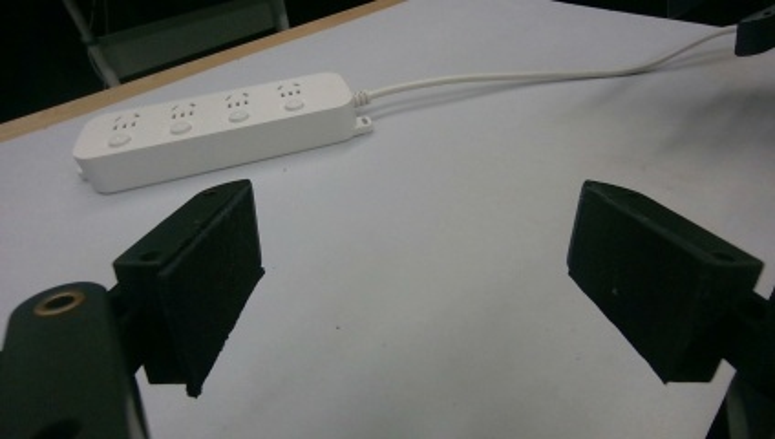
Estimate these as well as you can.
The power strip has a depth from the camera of 29 cm.
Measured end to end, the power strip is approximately 20 cm.
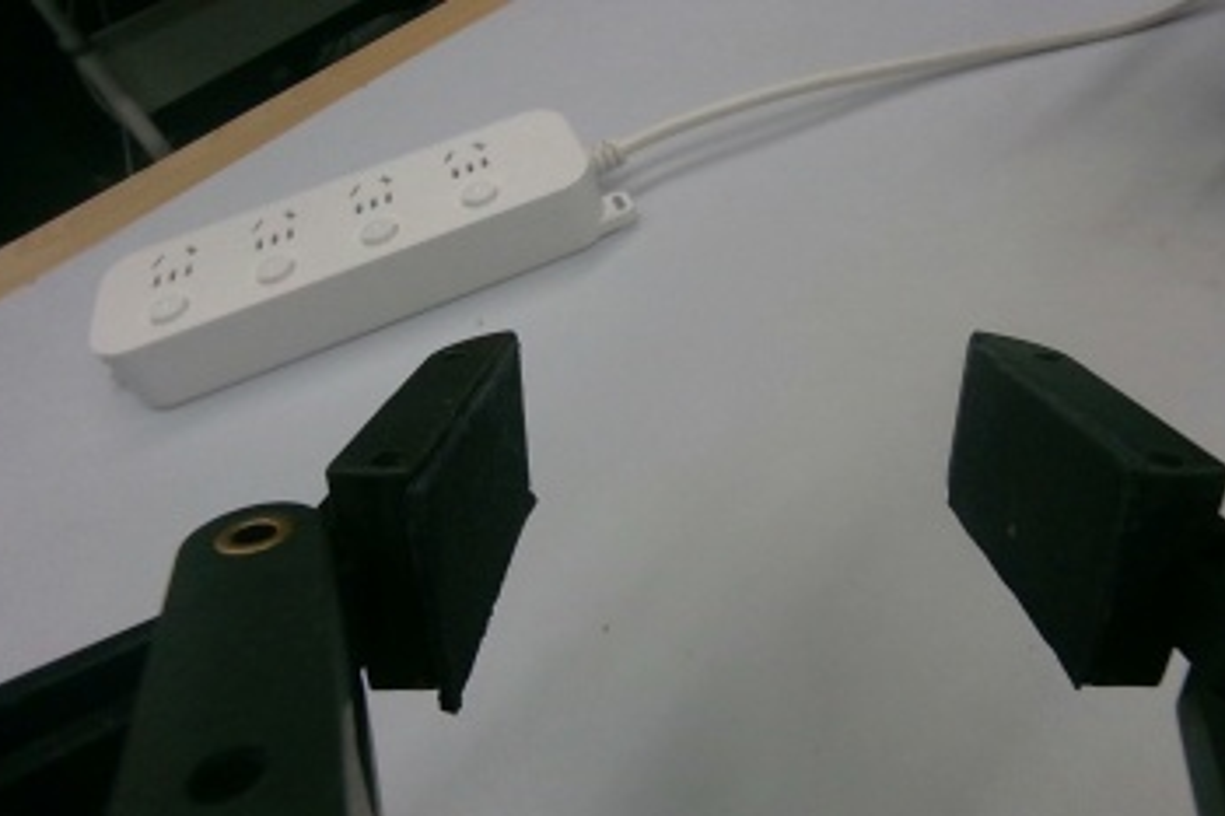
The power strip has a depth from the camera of 30 cm.
